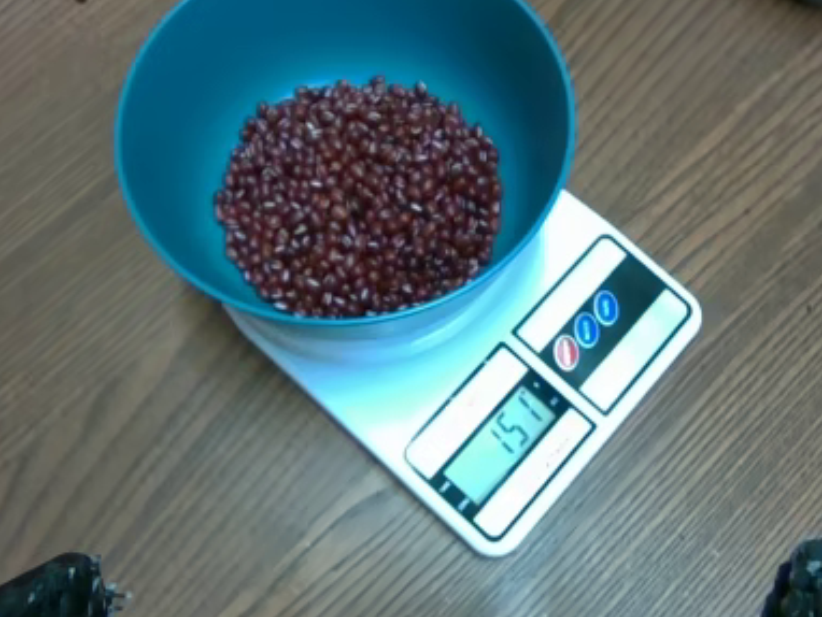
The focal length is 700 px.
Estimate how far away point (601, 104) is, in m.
0.377
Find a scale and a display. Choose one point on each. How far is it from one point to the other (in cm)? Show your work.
Scale: pixel (485, 398), depth ≈ 30.3 cm
Display: pixel (511, 433), depth ≈ 30.0 cm
Offset across the image ≈ 1.8 cm
Depth offset = 30.3 - 30.0 = 0.3 cm
Total distance = √(offset across the image² + depth offset²) = √(1.8² + 0.3²) = 1.8 cm
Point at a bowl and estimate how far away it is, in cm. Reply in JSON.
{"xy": [295, 22], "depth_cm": 29.9}
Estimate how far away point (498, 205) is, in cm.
30.5
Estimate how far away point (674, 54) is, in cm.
38.7
